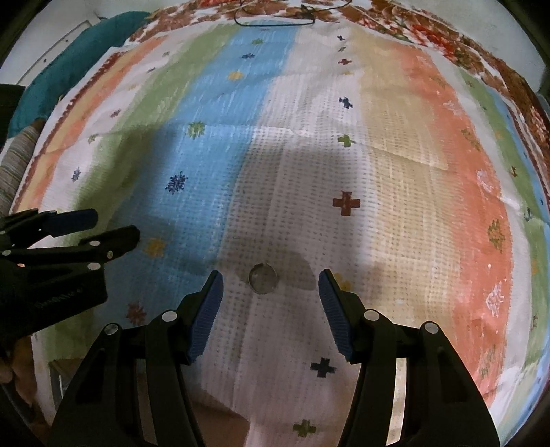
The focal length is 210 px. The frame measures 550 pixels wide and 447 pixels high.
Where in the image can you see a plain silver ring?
(263, 279)

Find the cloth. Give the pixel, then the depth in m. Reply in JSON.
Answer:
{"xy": [395, 179], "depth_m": 0.152}

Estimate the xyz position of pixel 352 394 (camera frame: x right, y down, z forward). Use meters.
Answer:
(0.052, 0.114, 0.100)

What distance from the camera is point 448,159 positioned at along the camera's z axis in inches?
6.26

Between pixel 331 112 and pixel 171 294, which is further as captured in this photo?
pixel 331 112

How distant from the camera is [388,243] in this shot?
0.444 ft

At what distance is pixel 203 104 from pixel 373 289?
24.1 centimetres

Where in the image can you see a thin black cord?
[275,25]

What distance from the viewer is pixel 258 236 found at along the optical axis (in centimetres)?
14.4

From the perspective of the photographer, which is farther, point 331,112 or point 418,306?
point 331,112

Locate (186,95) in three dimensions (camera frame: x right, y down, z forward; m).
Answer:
(-0.109, -0.161, 0.212)

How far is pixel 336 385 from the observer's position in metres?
0.10

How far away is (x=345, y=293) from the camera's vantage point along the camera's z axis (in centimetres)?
9.1

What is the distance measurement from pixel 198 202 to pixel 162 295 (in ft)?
0.25

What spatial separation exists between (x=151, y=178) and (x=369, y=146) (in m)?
0.20

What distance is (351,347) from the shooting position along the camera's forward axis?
0.07m

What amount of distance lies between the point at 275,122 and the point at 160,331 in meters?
0.18

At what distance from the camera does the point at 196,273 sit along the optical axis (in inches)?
5.49

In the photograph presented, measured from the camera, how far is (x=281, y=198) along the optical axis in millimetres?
152

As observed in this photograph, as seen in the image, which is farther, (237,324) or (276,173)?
(276,173)
